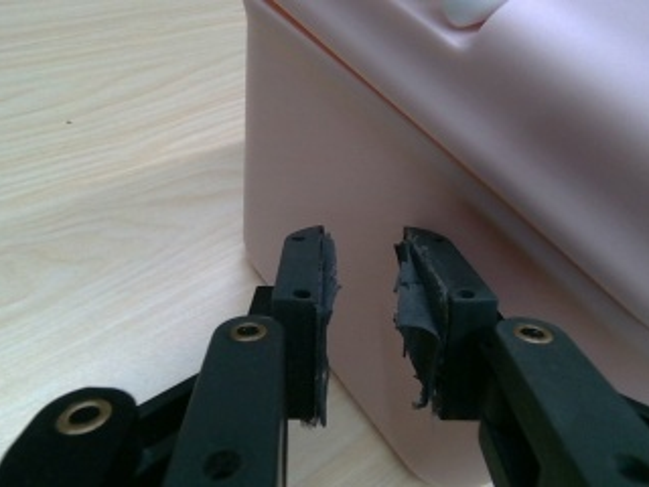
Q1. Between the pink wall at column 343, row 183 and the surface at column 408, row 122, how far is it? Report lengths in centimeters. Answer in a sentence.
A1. From the surface at column 408, row 122 to the pink wall at column 343, row 183 it is 4.0cm.

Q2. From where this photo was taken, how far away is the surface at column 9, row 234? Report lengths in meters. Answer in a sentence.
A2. The range from the camera to the surface at column 9, row 234 is 0.204m.

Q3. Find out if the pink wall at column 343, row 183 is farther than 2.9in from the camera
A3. yes

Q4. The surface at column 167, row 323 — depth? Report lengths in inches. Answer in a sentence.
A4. The camera sees the surface at column 167, row 323 at a depth of 7.5in.

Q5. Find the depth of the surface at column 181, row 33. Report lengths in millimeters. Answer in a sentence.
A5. From the viewpoint of this photo, the surface at column 181, row 33 is 334mm away.

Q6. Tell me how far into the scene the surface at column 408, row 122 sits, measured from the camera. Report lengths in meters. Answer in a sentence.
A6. The surface at column 408, row 122 appears at a camera distance of 0.092m.

